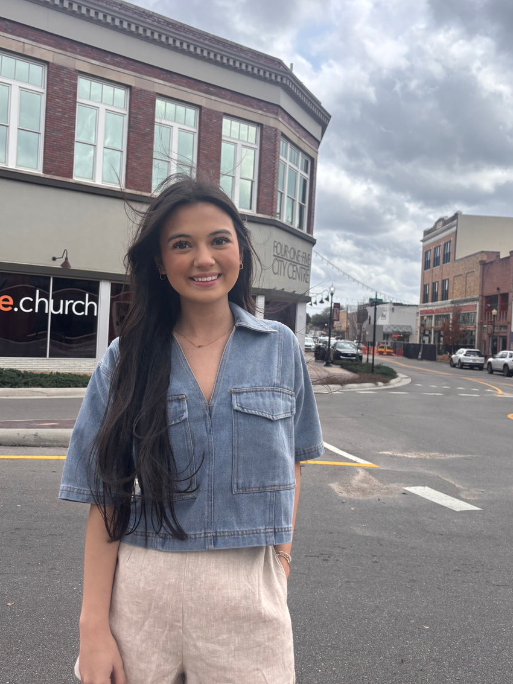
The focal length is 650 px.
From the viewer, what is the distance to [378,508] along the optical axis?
636 cm

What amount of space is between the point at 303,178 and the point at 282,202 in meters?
2.22

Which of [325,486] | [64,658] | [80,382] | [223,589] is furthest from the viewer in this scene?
[80,382]

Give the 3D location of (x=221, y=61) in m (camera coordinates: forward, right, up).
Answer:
(20.82, -1.14, 9.09)

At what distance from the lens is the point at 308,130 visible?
24660 mm

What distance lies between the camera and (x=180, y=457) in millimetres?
1638

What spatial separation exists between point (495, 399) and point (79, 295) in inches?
517

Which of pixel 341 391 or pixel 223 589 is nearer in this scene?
pixel 223 589

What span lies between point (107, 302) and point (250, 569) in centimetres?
1834

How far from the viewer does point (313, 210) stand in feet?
83.2

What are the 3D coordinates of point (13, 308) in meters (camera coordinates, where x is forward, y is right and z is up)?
(17.76, -6.59, 0.92)

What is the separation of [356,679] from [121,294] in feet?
7.20

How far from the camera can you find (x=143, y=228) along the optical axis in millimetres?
1832

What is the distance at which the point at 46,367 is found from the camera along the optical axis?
18.2m

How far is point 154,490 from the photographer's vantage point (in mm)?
1604

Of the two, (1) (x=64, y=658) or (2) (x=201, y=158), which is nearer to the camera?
(1) (x=64, y=658)

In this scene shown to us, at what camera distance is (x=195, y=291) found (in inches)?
69.3

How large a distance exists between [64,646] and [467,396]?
19.4 meters

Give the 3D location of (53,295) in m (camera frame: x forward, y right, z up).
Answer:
(18.39, -5.72, 1.32)

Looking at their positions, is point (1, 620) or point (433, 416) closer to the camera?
point (1, 620)

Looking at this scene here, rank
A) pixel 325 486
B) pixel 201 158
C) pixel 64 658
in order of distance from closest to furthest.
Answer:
1. pixel 64 658
2. pixel 325 486
3. pixel 201 158

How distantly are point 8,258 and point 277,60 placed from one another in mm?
11198

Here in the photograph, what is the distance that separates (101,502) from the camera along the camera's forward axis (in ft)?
5.38
